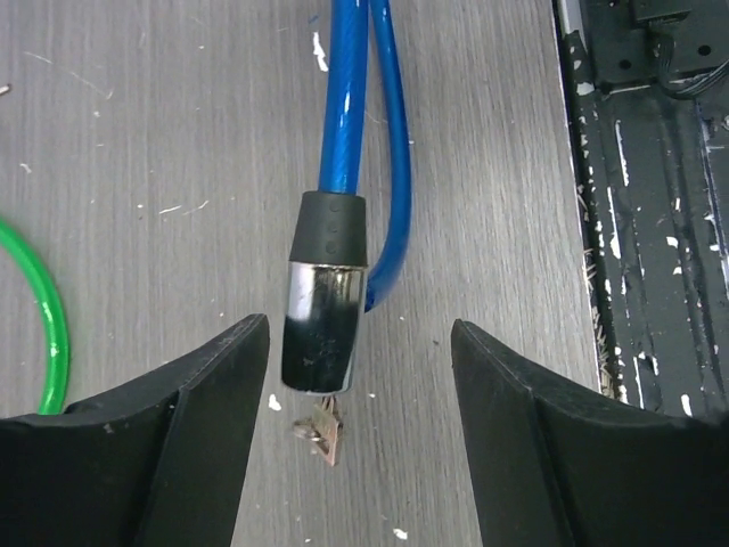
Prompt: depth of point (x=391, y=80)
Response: Point (x=391, y=80) sits about 11.1 inches away.

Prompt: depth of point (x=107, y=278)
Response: Point (x=107, y=278) sits about 12.5 inches away.

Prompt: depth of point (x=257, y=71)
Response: Point (x=257, y=71) sits about 12.3 inches away.

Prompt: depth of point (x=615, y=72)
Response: Point (x=615, y=72) sits about 10.0 inches away.

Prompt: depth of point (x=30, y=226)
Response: Point (x=30, y=226) sits about 13.3 inches away.

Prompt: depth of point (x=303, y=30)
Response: Point (x=303, y=30) sits about 12.2 inches away.

